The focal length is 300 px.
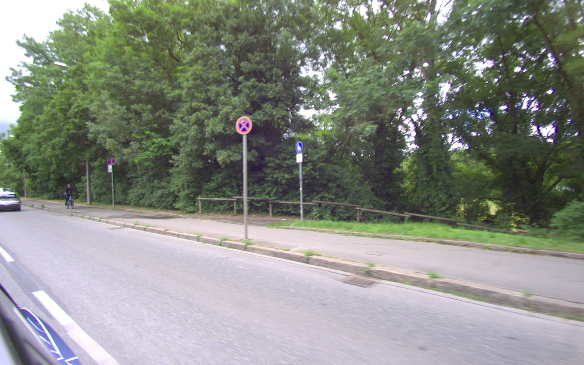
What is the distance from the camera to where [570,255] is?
5057mm

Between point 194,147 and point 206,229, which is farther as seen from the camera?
point 194,147

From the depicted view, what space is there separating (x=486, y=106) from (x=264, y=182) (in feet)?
56.4

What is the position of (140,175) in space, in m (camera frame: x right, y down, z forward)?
(-8.44, -0.30, 17.45)

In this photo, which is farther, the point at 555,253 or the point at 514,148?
the point at 514,148

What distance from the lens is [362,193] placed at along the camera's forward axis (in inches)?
583

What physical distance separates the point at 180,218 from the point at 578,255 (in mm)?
13356

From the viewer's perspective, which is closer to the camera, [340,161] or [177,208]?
[177,208]

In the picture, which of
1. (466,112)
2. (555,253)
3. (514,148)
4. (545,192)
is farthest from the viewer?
(466,112)

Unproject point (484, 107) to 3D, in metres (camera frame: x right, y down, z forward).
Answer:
(13.06, -4.75, 20.09)

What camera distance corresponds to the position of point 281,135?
574 inches

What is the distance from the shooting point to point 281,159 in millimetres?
13814

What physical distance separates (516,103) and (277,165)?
16.4 metres

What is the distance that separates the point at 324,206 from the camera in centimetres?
1421

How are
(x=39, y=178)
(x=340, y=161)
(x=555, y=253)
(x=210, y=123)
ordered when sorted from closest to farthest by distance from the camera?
(x=555, y=253), (x=210, y=123), (x=340, y=161), (x=39, y=178)

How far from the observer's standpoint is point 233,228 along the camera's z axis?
34.3 ft

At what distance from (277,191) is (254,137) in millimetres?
3026

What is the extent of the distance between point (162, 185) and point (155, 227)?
5.28 meters

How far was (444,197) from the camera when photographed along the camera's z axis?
13.1 m

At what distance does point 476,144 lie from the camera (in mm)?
16955

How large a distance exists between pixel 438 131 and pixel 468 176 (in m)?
7.30

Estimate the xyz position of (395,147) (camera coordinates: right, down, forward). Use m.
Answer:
(6.84, -2.07, 19.19)

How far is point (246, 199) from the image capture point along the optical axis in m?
13.8
